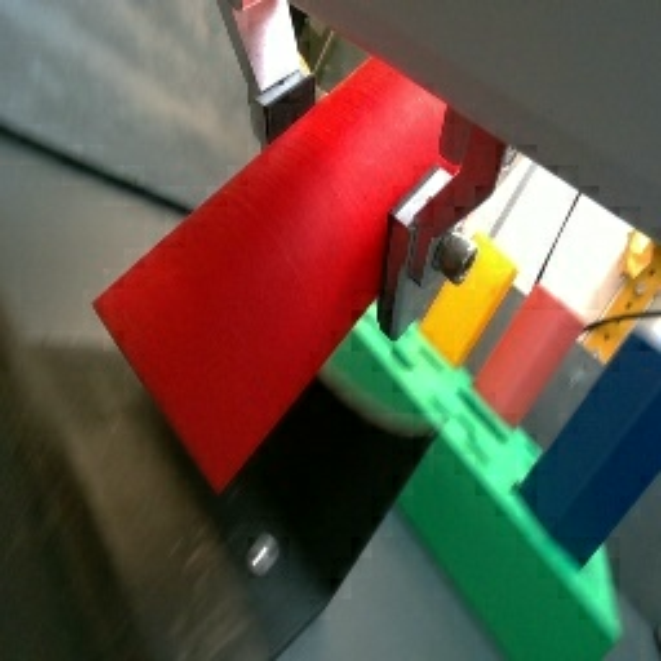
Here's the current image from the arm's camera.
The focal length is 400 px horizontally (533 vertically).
I want the one farther from the camera, the point at x=73, y=620 or the point at x=101, y=24. Format: JSON -> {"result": "point at x=101, y=24"}
Of the two, the point at x=349, y=517 and the point at x=424, y=605, which one is farther back? Format: JSON -> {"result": "point at x=424, y=605"}
Along the viewing direction, how far away is the point at x=179, y=117 in inches? Format: JSON -> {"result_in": 15.0}
For the log: distance between the point at x=101, y=24 and the point at x=73, y=620 in inches? Format: JSON -> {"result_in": 13.6}
